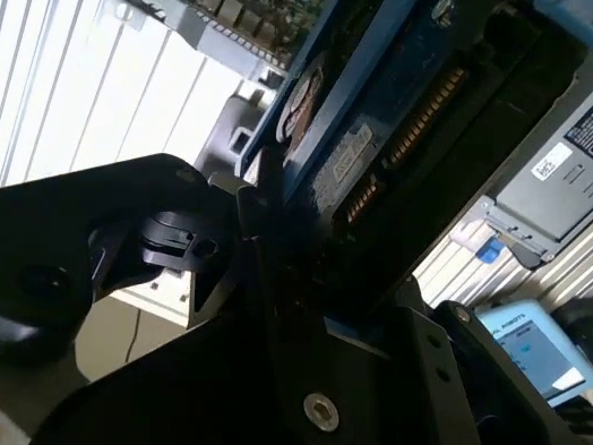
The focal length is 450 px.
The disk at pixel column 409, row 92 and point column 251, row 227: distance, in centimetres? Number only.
4.5
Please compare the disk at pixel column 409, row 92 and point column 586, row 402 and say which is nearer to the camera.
disk at pixel column 409, row 92
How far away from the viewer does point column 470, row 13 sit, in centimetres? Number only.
8.5
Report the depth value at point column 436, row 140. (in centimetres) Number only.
8.8
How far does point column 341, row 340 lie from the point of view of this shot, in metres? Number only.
0.090
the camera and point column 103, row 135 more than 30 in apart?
no
